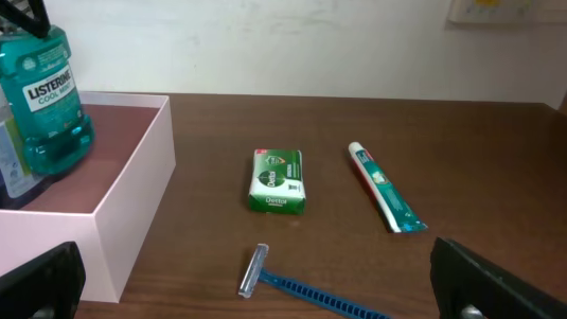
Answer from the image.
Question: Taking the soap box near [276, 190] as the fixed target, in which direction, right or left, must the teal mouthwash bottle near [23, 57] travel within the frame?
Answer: Right.

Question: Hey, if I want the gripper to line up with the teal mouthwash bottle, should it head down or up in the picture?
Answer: Up.

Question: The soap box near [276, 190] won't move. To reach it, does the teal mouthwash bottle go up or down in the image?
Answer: Down.

